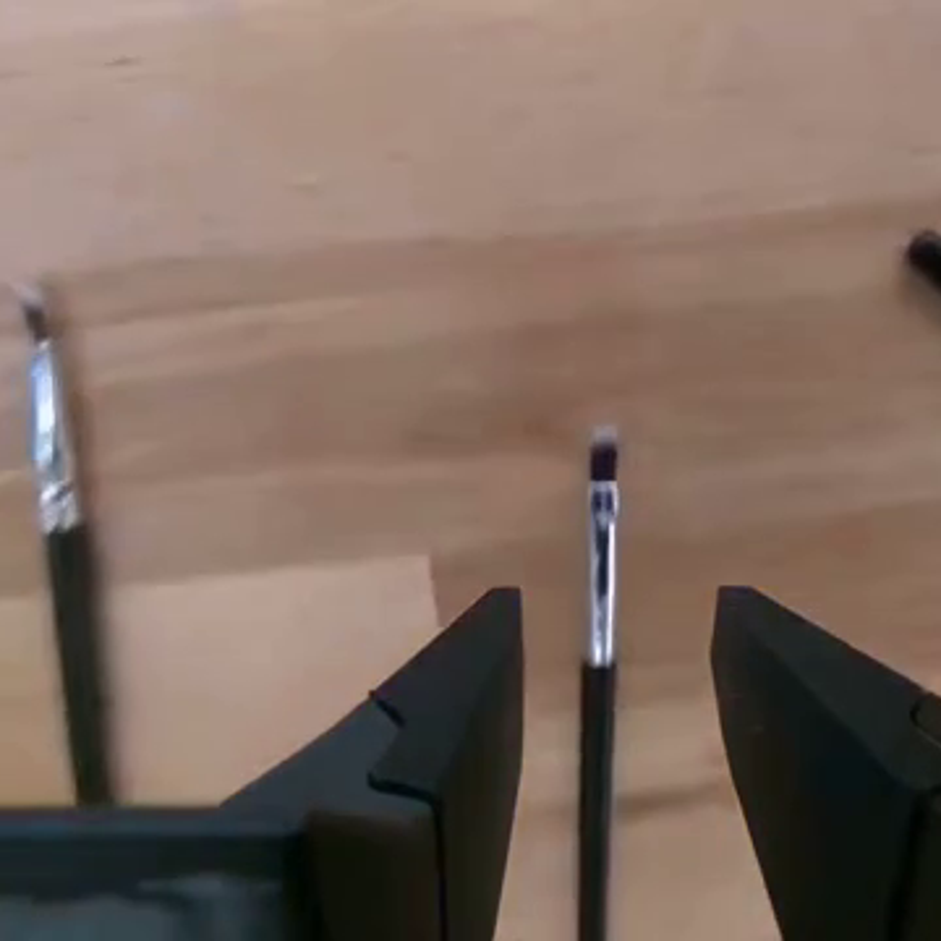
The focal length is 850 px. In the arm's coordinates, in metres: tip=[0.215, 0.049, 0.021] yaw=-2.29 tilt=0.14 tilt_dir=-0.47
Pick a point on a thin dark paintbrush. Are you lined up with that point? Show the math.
Thin dark paintbrush: at (599, 589)
Spot straight below the gripper: (619, 530)
Gap right in the picture ≈ -0.003 m
Gap up in the picture ≈ -0.010 m
Picture right, in the arm's axes = (cos(yaw), sin(yaw)) = (cos(-2.29), sin(-2.29)) = (-0.659, -0.752)
Picture up, in the arm's axes = (-sin(yaw), cos(yaw)) = (0.752, -0.659)
Move = gap right · picture right + gap up · picture up = -0.003 · (-0.659, -0.752) + (-0.010) · (0.752, -0.659) = (-0.006, 0.009) m
Target = tip + move = (0.215, 0.049) + (-0.006, 0.009) = (0.209, 0.058) m
Length of the move = √((-0.006)² + 0.009²) = 0.011 m
Lined up (within 0.02 m)? 0.011 < 0.02, so yes
